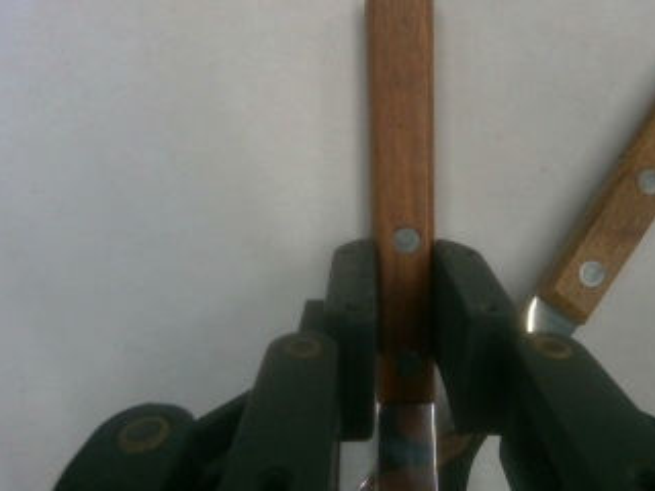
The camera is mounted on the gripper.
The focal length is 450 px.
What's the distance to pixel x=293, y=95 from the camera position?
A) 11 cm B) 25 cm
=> A) 11 cm
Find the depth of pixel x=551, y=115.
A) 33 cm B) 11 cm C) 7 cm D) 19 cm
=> B) 11 cm
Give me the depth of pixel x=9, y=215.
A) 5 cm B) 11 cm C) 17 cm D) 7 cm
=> B) 11 cm
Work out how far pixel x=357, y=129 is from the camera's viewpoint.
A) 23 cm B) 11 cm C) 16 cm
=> B) 11 cm
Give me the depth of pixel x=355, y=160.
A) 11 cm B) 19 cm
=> A) 11 cm
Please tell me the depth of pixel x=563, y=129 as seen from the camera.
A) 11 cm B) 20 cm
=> A) 11 cm
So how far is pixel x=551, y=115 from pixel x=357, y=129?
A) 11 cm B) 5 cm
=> B) 5 cm
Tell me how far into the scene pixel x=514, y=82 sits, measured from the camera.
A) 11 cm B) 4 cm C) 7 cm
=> A) 11 cm
